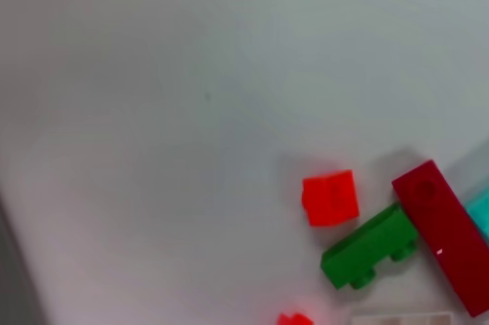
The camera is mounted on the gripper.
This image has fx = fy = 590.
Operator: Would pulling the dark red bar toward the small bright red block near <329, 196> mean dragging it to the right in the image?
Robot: no
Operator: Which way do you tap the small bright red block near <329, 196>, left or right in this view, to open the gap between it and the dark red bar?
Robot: left
